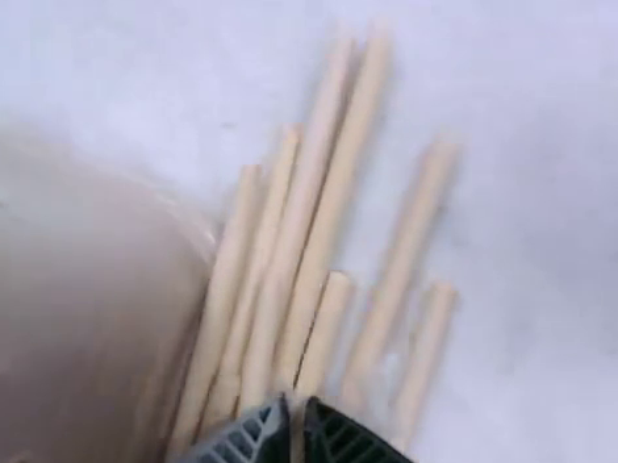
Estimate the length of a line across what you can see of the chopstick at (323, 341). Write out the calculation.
Actual size ~ 2.9 cm
Edge pixels: (306, 398), (344, 273)
Apparent size = sqrt((344 - 306)**2 + (398 - 273)**2) = 131 px
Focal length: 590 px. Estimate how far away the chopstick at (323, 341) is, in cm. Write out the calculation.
Depth = focal length * actual size / apparent size = 590 * 2.9 / 131 = 13.1 cm
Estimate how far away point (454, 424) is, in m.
0.129
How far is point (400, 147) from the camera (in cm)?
12.1
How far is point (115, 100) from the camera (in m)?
0.129
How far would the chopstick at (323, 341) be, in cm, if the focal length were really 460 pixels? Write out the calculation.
Depth = focal length * actual size / apparent size = 460 * 2.9 / 131 = 10.2 cm
